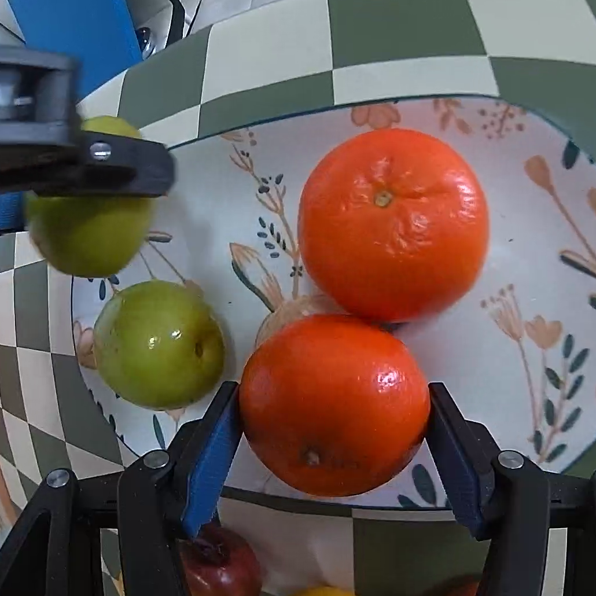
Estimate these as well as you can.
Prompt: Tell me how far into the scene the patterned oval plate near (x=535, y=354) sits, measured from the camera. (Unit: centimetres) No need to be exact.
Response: 12

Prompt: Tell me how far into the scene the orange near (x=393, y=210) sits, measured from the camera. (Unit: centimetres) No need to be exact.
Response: 9

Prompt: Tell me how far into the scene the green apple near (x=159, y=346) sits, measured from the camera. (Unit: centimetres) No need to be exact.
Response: 12

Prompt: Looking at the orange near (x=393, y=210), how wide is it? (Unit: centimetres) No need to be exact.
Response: 6

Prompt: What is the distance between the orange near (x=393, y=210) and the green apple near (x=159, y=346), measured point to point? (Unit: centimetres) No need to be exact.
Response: 10

